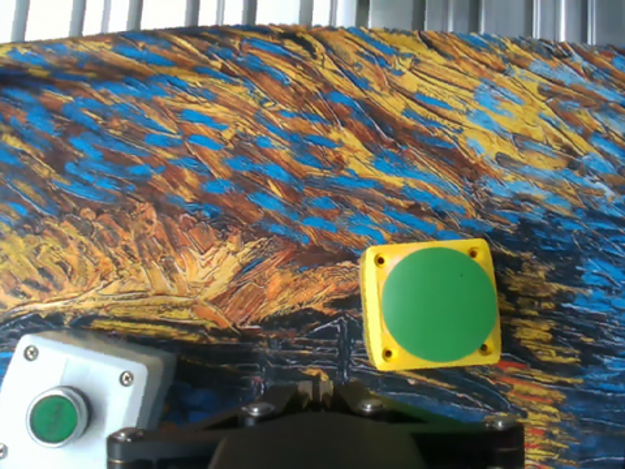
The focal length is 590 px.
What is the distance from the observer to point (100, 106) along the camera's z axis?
39.4 cm

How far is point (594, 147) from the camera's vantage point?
1.249 feet

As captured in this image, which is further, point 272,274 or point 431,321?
point 272,274

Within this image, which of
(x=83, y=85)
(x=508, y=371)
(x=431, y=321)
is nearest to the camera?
(x=431, y=321)

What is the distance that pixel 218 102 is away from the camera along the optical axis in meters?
0.392

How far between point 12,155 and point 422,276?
0.917 feet

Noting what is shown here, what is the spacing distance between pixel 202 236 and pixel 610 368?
0.271m

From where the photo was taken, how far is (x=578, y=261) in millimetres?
375

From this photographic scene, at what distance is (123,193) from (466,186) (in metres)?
0.224

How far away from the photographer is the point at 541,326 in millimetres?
372

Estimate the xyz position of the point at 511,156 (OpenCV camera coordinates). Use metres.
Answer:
(0.130, -0.051, 0.383)

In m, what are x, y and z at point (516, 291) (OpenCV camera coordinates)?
(0.131, 0.036, 0.375)

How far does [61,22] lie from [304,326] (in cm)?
26.8

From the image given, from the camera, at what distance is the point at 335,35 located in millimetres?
394

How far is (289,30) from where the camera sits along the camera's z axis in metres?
0.392

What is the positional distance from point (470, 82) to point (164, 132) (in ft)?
0.674

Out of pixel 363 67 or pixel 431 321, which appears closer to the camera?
pixel 431 321

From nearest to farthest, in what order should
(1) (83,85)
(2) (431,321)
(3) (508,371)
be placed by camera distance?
(2) (431,321) → (3) (508,371) → (1) (83,85)

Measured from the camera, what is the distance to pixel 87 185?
0.388 m

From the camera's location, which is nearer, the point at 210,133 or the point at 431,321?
the point at 431,321

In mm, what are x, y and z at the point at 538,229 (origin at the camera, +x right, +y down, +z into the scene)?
(146, -3, 378)

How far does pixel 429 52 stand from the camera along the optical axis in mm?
391

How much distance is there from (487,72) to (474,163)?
6.2 cm
